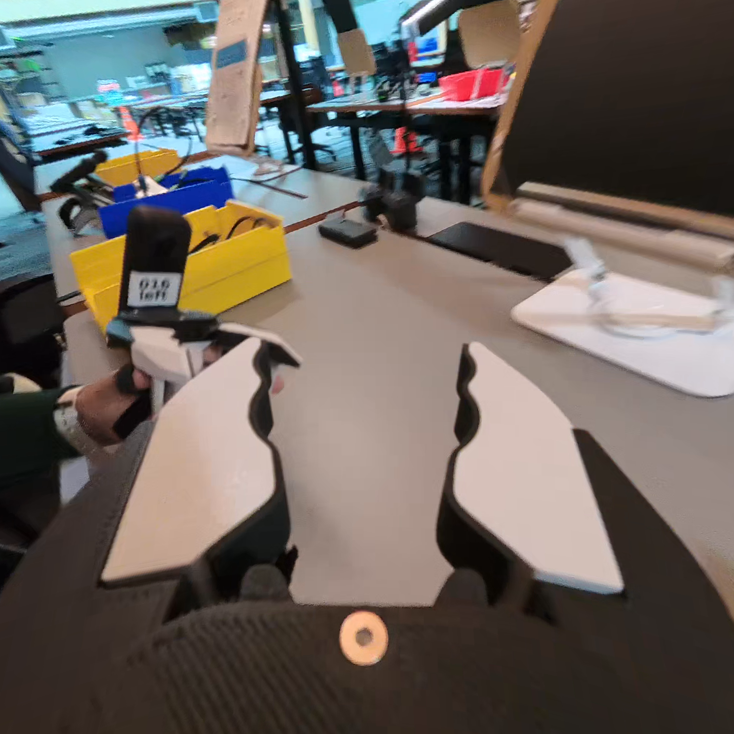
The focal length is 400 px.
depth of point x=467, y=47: 72.3 inches
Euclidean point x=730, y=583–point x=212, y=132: 60.4 inches
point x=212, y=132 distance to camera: 50.0 inches
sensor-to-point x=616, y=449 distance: 12.9 inches
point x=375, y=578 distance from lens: 10.8 inches
